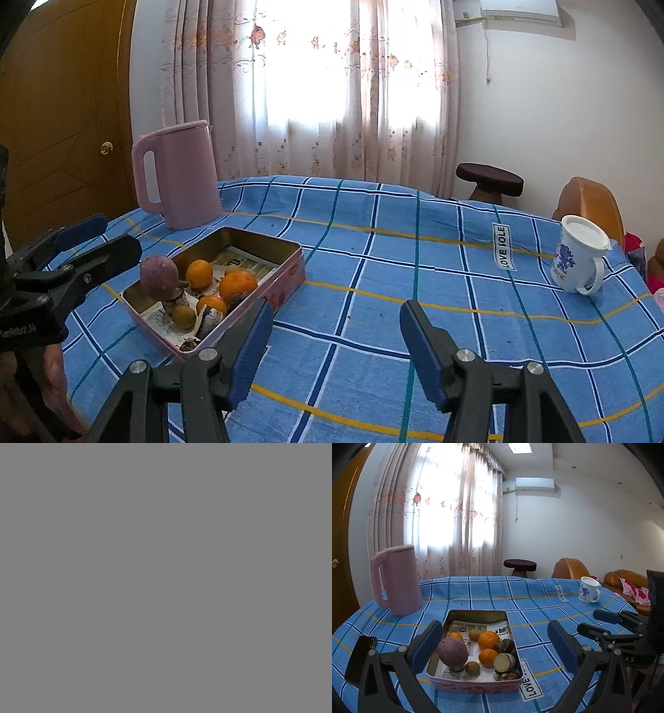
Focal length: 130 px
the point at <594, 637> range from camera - 11.7 centimetres
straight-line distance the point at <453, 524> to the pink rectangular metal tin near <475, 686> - 147.2 centimetres
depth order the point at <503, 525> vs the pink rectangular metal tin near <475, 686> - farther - The point at <503, 525>
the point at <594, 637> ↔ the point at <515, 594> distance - 37.2 centimetres
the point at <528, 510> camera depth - 223.8 centimetres
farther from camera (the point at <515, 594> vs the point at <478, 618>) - The point at <515, 594>
